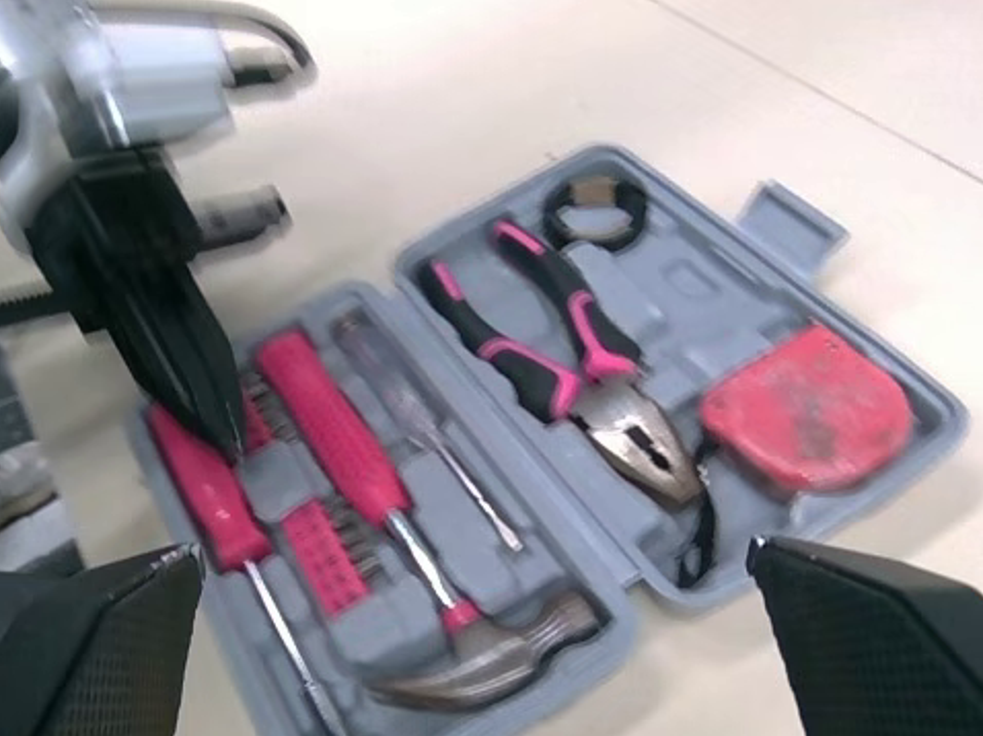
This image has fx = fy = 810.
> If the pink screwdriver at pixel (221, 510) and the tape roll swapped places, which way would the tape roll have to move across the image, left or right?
left
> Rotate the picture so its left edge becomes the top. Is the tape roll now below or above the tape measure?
above
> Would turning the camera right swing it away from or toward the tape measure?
toward
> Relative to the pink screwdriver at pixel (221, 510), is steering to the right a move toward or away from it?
away from
